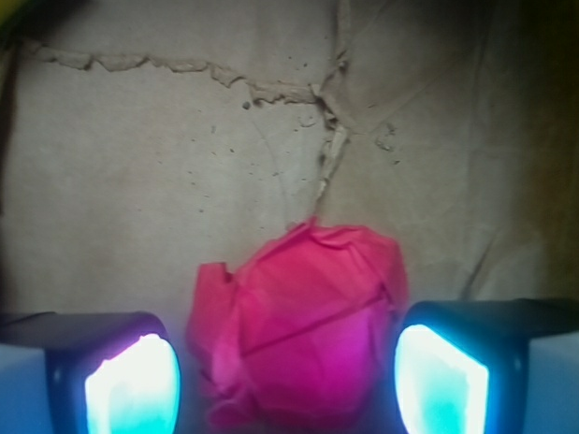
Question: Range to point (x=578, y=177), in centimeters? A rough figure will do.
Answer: The depth is 9 centimeters.

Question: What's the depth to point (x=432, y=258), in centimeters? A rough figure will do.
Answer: I'd estimate 11 centimeters.

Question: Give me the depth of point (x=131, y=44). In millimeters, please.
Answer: That's 91 millimeters.

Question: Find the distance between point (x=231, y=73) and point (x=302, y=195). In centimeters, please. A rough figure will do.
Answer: Close to 4 centimeters.

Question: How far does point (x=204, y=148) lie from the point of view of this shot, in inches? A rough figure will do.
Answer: The depth is 4 inches.

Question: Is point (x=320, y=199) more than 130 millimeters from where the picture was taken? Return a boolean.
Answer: false

